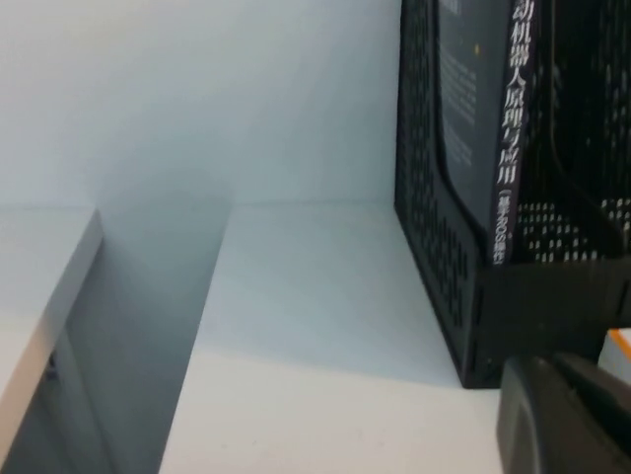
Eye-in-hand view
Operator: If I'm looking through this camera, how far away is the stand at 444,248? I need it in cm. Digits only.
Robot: 41.8
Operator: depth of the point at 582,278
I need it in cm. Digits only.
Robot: 34.8
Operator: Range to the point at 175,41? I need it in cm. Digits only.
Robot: 55.6
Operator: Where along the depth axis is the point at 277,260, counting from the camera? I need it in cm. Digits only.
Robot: 53.9
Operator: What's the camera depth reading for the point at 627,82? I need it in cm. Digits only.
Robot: 52.6
